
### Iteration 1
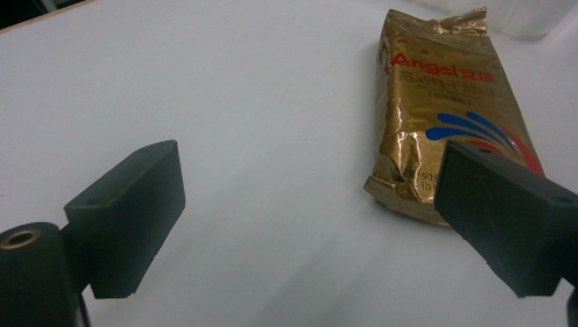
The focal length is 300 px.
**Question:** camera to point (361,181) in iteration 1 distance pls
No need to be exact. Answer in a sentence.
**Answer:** It's 171 mm away.

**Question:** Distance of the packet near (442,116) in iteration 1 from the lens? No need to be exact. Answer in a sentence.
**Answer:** Its depth is about 163 mm.


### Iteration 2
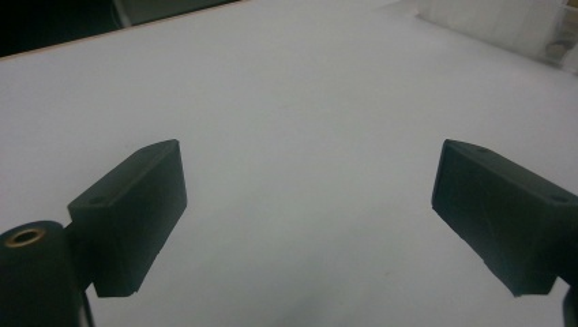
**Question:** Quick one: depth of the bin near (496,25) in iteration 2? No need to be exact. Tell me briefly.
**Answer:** Depth: 318 mm.

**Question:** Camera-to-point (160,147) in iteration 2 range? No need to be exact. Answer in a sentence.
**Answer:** It's about 91 mm away.

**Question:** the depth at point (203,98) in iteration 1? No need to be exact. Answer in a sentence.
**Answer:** Point (203,98) in iteration 1 sits about 225 mm away.

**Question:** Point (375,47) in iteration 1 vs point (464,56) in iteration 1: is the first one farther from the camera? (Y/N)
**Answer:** Y

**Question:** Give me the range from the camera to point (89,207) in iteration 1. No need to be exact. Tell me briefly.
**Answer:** 61 mm from the camera.

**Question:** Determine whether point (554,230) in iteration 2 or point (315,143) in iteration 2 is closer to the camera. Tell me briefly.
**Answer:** point (554,230) in iteration 2

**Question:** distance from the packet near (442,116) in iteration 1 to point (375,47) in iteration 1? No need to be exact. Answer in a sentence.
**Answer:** The distance is about 127 mm.

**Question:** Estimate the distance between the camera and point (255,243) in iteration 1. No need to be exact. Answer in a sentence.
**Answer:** I'd estimate 150 mm.

